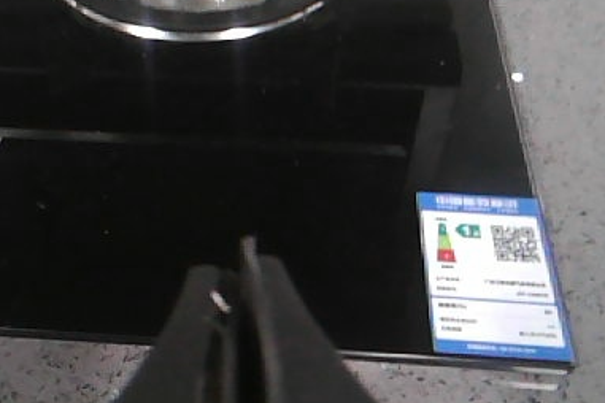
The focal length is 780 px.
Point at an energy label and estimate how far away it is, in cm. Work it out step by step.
Pixel: (488, 272)
Opposite edges: (427, 286), (554, 272)
Size in the image = √((554 − 427)² + (286 − 272)²) = 128 px
True size ≈ 4.6 cm
Depth = focal length × true size ÷ size in the image = 780 × 4.6 ÷ 128 = 28.0 cm
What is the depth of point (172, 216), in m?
0.302
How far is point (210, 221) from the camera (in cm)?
29.9
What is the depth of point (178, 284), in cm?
28.2
